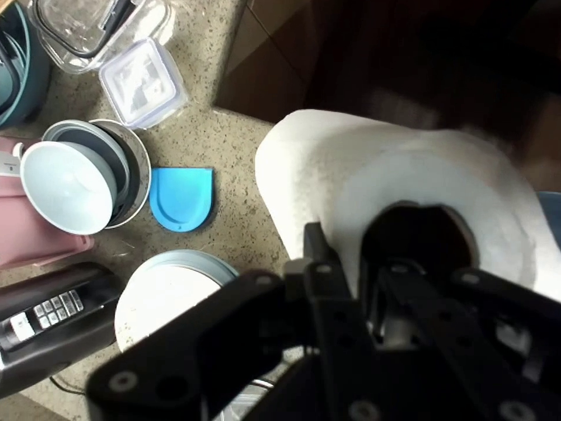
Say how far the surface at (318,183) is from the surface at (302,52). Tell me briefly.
Around 108.5 cm, point to point.
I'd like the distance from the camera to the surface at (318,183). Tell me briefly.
Close to 18.2 cm.
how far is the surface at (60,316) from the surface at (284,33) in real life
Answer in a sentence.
I'd say 75.8 cm.
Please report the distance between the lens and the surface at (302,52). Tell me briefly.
Roughly 118.1 cm from the viewpoint.
